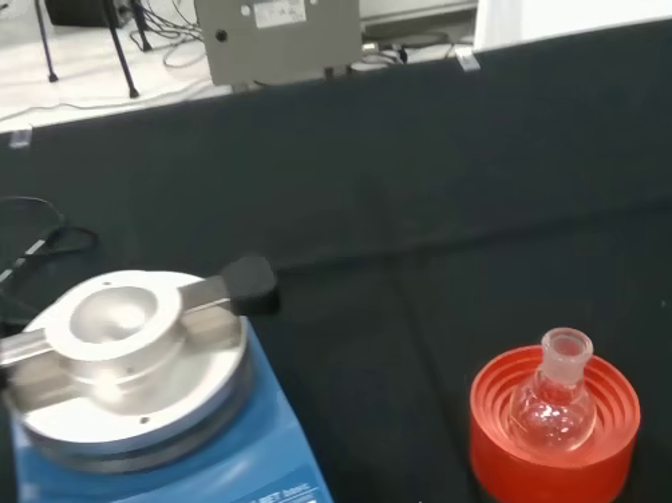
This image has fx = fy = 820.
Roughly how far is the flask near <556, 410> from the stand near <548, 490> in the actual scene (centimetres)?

Close to 4.5 cm.

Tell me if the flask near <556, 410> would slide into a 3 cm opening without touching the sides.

No

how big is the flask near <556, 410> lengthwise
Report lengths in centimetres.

Around 7.1 cm long.

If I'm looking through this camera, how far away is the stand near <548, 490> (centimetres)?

45.9 cm.

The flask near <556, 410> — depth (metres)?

The depth is 0.464 m.

